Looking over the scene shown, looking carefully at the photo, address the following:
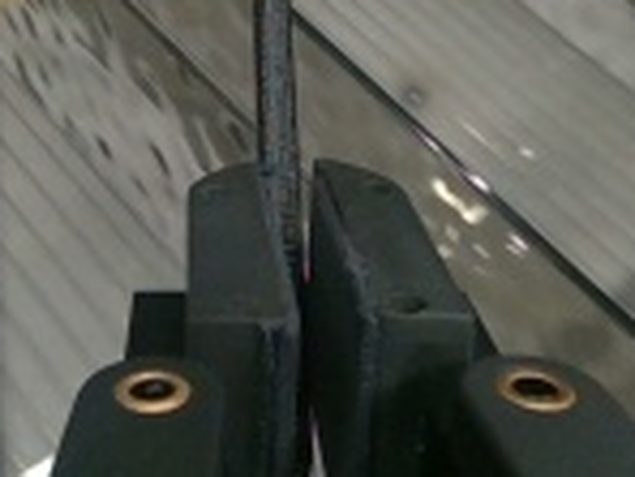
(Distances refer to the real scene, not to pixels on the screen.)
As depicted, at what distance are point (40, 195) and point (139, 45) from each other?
6.9 cm

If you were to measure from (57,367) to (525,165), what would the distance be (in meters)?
0.17

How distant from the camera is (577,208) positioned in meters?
0.32

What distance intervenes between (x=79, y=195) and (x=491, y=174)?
0.14m

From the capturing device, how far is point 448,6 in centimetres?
35.9

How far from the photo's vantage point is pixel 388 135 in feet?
0.73

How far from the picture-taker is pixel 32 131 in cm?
28.2

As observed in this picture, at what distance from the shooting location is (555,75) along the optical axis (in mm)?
350

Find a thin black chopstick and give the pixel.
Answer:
[272,32]

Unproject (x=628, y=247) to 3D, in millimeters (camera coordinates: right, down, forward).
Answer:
(97, 2, 311)

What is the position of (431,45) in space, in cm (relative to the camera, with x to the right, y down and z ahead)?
(4.1, -7.1, 34.4)

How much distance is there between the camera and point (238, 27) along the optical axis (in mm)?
244

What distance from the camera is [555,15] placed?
36.2 cm

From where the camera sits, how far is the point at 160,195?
25.9 centimetres
